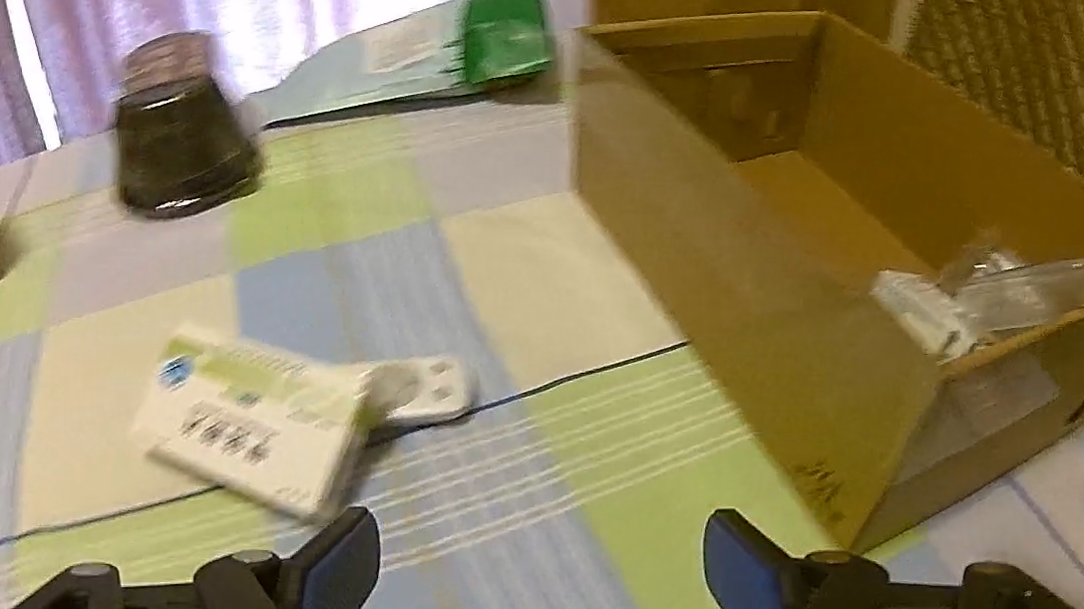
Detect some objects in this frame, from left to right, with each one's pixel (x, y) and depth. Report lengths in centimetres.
- white remote control: [430, 390]; 37.9 cm
- clear plastic package: [932, 317]; 37.4 cm
- clear plastic package: [984, 255]; 39.5 cm

